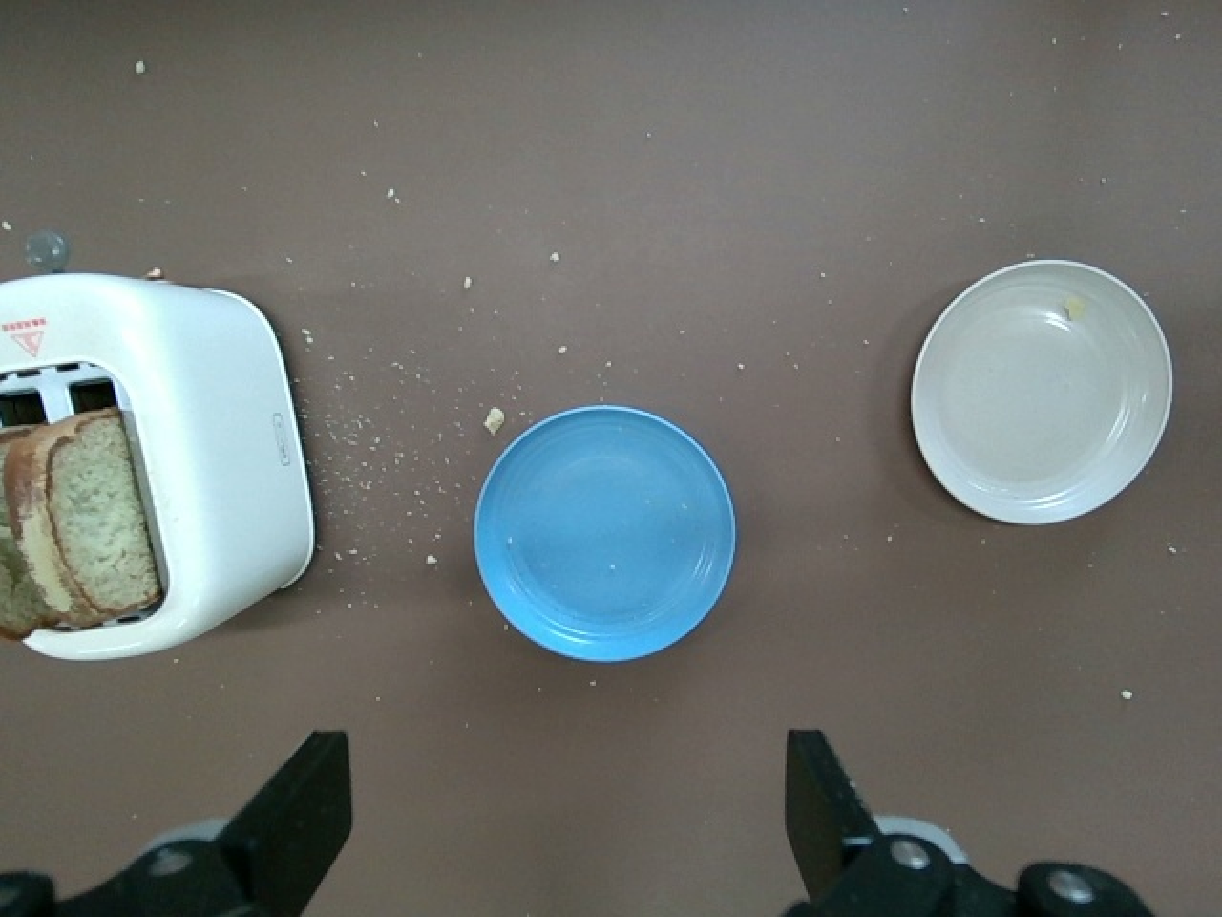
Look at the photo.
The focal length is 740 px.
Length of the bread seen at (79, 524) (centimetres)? 10.4 cm
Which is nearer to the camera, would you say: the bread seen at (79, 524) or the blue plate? the bread
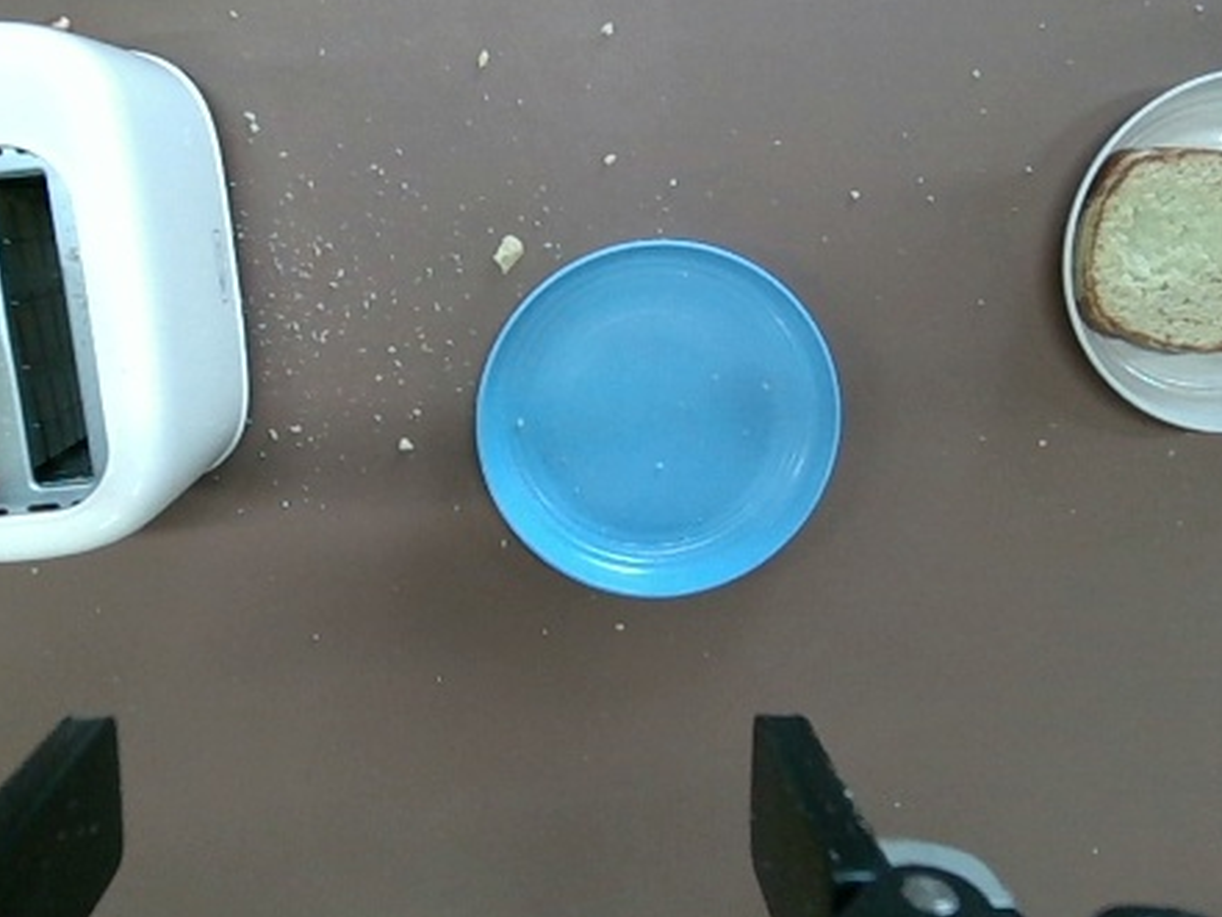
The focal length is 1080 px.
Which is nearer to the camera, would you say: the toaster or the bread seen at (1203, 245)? the toaster
